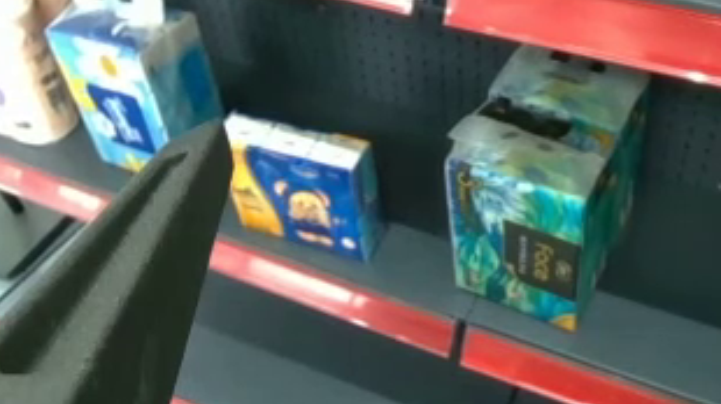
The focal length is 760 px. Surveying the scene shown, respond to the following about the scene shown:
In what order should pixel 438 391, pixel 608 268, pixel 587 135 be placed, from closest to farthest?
pixel 587 135 → pixel 608 268 → pixel 438 391

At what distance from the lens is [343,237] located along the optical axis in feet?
2.497

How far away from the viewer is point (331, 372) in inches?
41.13

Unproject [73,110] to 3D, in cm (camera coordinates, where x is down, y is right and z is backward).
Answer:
(-10.7, -33.3, -92.7)

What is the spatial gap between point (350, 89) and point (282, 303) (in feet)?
1.156

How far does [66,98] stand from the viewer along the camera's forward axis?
0.912 m

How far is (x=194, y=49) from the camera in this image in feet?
2.649

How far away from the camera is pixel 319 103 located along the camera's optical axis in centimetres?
94.1

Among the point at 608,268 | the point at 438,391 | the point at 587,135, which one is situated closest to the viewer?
the point at 587,135

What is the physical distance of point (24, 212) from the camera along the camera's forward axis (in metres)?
1.397

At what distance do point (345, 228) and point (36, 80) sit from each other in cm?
39.1

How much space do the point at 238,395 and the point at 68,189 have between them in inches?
13.81

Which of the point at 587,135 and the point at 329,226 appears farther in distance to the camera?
the point at 329,226

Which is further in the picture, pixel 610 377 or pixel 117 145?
pixel 117 145

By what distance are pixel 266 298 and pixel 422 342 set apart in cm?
44.4

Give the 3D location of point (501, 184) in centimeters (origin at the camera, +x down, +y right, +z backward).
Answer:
(-1.3, 11.4, -61.5)

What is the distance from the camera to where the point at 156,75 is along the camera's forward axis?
2.532 feet

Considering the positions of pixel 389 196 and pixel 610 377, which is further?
pixel 389 196

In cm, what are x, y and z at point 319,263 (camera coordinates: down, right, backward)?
(6.3, -4.2, -77.9)

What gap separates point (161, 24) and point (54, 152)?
0.238 metres

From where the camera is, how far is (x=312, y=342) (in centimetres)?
108.0

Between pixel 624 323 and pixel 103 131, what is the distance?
58.1 centimetres

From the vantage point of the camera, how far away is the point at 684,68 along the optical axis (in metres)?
0.416
